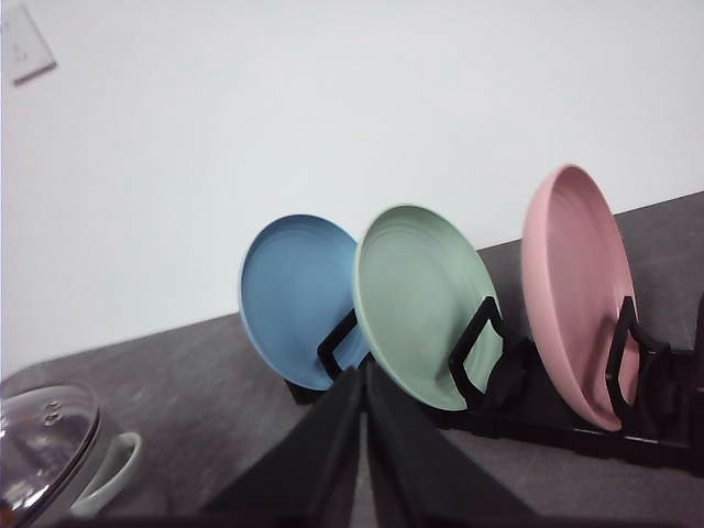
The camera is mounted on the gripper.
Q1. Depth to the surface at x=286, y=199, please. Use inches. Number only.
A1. 31.4

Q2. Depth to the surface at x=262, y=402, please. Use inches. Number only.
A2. 23.9

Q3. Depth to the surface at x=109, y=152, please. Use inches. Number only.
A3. 32.3

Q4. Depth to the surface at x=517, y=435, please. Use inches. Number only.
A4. 16.5

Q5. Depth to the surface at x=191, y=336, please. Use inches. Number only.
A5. 33.8

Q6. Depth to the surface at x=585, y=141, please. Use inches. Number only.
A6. 27.2

